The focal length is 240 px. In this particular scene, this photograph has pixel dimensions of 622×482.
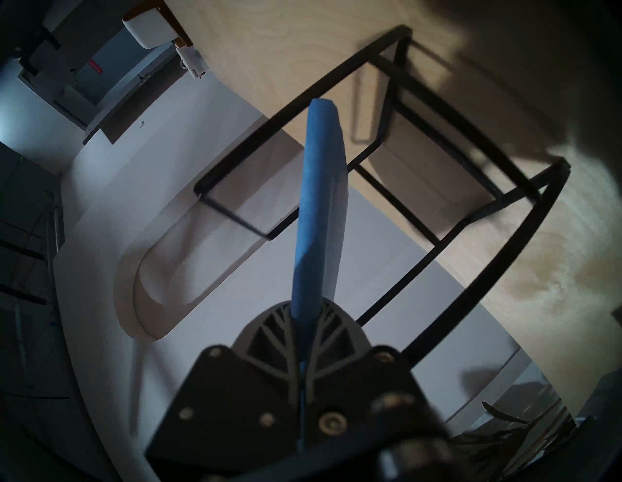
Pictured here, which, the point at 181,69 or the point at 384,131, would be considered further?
the point at 181,69

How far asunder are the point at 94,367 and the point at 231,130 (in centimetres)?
205.4

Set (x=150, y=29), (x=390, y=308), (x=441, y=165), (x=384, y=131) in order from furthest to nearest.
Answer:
(x=150, y=29)
(x=390, y=308)
(x=384, y=131)
(x=441, y=165)

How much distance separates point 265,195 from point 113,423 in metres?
1.951

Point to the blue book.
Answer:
(320, 201)

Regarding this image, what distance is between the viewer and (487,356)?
1014 mm

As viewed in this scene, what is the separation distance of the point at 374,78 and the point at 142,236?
1.989 meters

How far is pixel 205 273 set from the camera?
1.602m

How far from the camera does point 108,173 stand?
2427 millimetres

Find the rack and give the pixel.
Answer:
(437, 242)

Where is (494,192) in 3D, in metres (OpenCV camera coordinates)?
(0.125, -0.031, 0.141)

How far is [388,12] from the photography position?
0.346 feet

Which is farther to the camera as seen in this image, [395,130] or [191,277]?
[191,277]

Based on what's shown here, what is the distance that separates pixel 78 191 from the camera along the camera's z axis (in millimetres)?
2571

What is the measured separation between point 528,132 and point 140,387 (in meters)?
1.896

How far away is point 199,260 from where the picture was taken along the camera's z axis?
64.87 inches

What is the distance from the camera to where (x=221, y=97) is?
6.072 ft

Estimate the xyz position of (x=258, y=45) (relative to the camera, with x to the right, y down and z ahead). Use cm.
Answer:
(-5.6, -23.3, 25.4)

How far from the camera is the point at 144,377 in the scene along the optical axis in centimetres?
127.2
